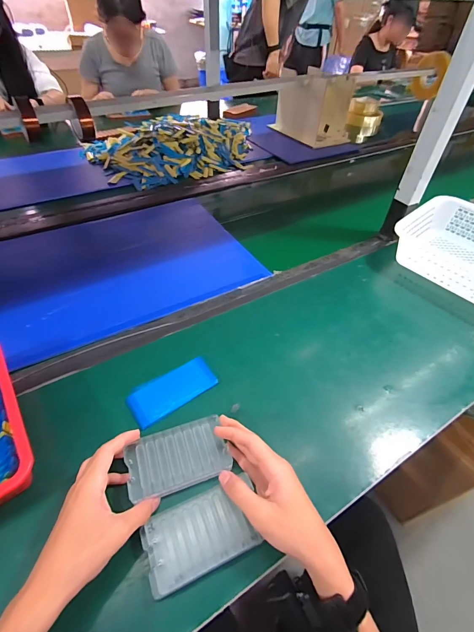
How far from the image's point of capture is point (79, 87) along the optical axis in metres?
1.467

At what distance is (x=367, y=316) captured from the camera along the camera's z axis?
588 mm

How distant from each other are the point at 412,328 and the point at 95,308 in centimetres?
58.2

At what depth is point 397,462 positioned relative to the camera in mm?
413

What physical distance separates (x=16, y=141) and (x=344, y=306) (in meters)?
1.291

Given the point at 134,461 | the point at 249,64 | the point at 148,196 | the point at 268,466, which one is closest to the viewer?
the point at 268,466

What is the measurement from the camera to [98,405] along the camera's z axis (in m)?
0.442

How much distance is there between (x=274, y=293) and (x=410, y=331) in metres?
0.257

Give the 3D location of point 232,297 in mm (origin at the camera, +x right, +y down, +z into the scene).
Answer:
(-9, -35, 611)

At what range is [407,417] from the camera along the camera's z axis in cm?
45.7

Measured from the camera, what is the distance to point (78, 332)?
0.539 m

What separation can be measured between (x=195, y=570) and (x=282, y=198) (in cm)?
138.8

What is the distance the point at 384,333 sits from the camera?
1.858 feet

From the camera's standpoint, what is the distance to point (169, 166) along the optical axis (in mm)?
976

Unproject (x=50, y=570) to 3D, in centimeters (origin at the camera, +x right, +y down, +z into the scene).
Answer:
(-15.9, 21.7, 27.0)

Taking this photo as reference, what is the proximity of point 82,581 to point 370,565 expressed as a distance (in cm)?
55.2

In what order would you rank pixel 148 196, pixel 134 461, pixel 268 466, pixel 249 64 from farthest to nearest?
pixel 249 64 > pixel 148 196 > pixel 134 461 > pixel 268 466

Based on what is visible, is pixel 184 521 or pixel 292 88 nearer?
pixel 184 521

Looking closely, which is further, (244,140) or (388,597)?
(244,140)

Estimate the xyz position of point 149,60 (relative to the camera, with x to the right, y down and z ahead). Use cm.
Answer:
(-38.3, -112.0, 138.9)

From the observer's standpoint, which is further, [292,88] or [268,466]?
[292,88]

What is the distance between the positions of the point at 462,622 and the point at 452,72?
1384 mm

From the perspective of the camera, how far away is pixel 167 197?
2.997 feet
